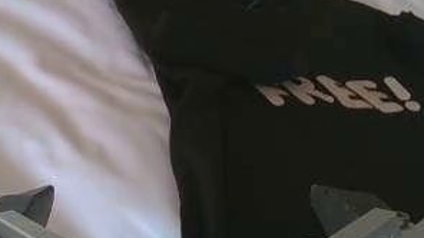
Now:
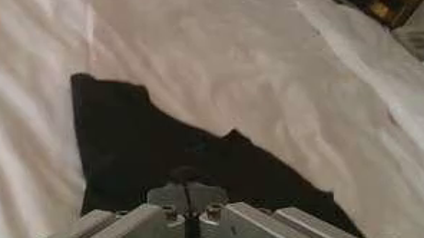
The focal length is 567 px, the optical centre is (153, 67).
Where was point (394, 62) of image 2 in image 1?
out of view
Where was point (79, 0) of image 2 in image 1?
out of view
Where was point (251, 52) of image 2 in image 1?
out of view
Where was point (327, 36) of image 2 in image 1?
out of view
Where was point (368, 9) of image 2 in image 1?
out of view
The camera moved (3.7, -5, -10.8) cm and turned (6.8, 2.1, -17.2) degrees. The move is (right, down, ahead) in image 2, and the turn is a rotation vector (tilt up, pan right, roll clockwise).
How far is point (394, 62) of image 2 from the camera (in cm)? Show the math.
Match in image 1: out of view, so can't triangulate
Depth ≈ 166.4 cm
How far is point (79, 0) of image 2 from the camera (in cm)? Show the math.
Match in image 1: out of view, so can't triangulate
Depth ≈ 92.7 cm
